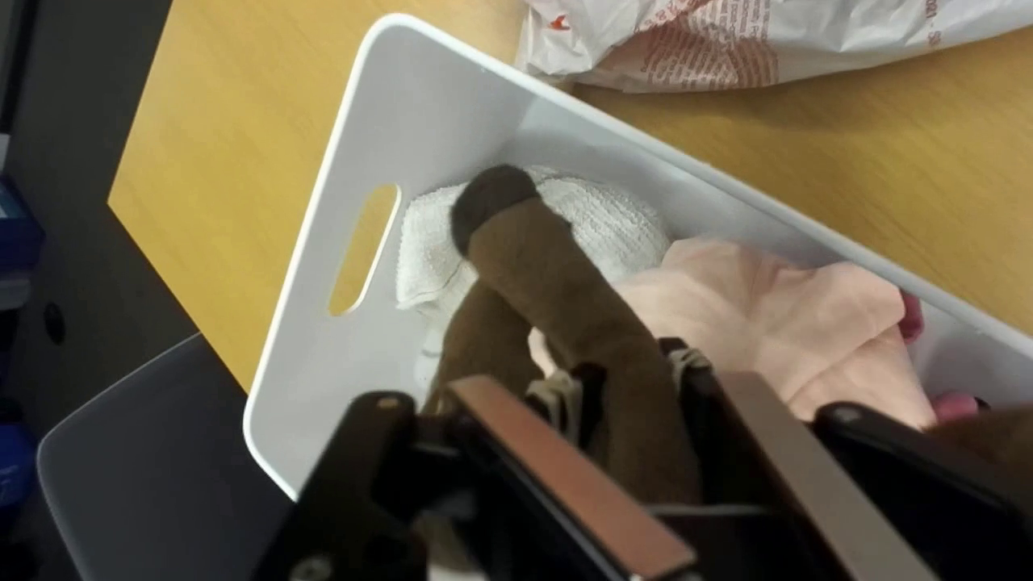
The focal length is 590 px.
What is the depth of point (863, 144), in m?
0.331
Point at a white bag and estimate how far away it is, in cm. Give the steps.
Location: (629, 45)
Edge pixels: (520, 45), (952, 45)
Size in pixels = 952 - 520 = 432 px
Actual size ~ 24.0 cm
Depth = focal length * actual size / size in pixels = 590 * 24.0 / 432 = 32.8 cm
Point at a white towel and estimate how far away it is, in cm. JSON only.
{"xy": [622, 239], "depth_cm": 35.4}
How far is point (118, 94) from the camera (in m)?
2.411
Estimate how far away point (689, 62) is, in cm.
33.7
